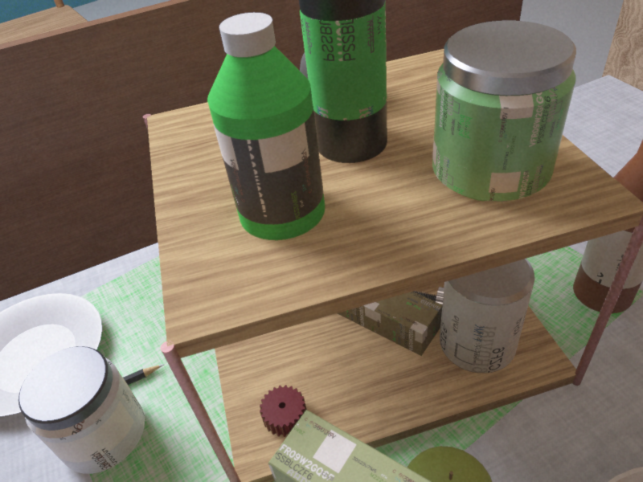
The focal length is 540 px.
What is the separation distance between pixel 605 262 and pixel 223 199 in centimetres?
37.5

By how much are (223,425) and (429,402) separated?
198 millimetres

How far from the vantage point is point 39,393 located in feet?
1.477

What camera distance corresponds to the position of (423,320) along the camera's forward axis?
0.519 metres

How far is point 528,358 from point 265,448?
0.865 ft

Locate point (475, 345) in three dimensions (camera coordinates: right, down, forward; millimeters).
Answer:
(138, 94, 482)

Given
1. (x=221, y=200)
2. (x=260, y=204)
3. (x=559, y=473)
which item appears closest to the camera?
(x=260, y=204)

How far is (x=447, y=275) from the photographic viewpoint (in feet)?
1.145

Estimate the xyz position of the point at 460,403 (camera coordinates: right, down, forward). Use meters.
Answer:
(0.127, 0.150, 0.493)

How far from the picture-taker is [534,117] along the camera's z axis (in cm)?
32.9

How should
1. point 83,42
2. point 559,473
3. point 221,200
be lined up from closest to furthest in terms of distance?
point 221,200, point 559,473, point 83,42

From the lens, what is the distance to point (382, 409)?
1.629 feet

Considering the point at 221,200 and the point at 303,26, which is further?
the point at 221,200

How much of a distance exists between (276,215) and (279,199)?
1.4 centimetres

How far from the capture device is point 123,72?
31.85 inches

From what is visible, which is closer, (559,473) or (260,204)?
(260,204)

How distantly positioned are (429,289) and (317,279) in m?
0.278

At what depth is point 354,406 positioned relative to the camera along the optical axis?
0.502 meters

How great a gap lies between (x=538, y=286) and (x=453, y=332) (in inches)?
6.64

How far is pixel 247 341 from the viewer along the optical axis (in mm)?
568

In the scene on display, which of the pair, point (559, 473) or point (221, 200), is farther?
point (559, 473)

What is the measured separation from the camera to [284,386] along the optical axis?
19.79 inches

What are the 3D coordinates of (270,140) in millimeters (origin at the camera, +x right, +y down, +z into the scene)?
(-30, -60, 320)
